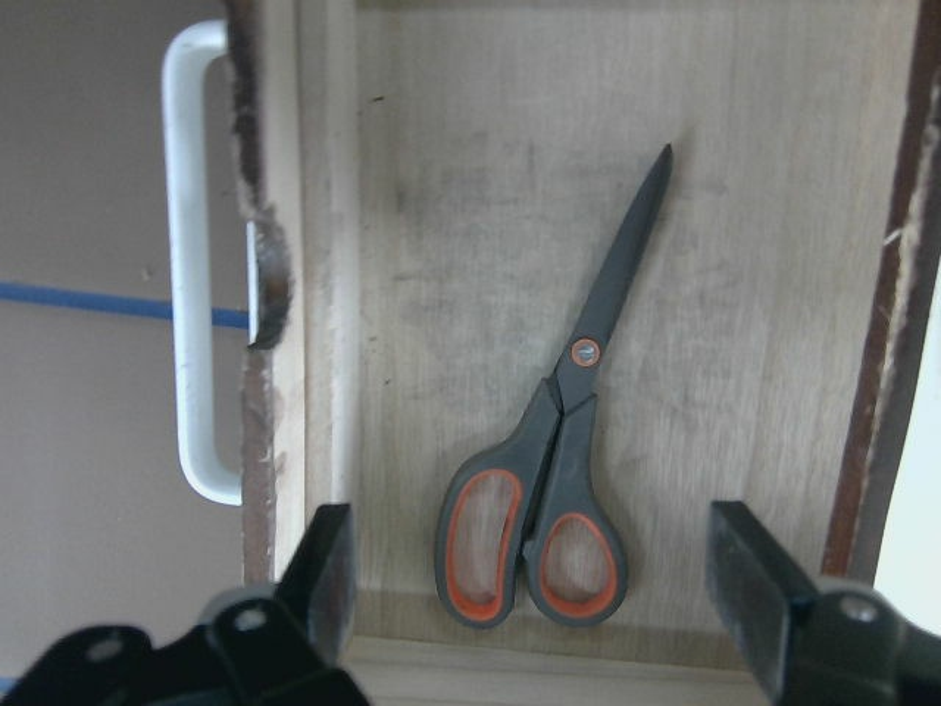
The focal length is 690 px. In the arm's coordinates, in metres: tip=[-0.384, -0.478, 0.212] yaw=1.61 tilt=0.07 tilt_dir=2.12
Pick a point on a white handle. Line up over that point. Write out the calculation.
White handle: pixel (197, 44)
Going straight down, the gripper lands at: (499, 401)
Offset right in the picture ≈ -0.097 m
Offset up in the picture ≈ 0.126 m
Picture right, in the arm's axes = (cos(yaw), sin(yaw)) = (cos(1.61), sin(1.61)) = (-0.039, 0.999)
Picture up, in the arm's axes = (-sin(yaw), cos(yaw)) = (-0.999, -0.039)
Move = offset right × picture right + offset up × picture up = -0.097 × (-0.039, 0.999) + 0.126 × (-0.999, -0.039) = (-0.122, -0.102) m
New position = tip + move = (-0.384, -0.478) + (-0.122, -0.102) = (-0.506, -0.580) m
Distance to move = √((-0.122)² + (-0.102)²) = 0.159 m
Lined up before the move (within 0.02 m)? 0.159 ≥ 0.02, so no
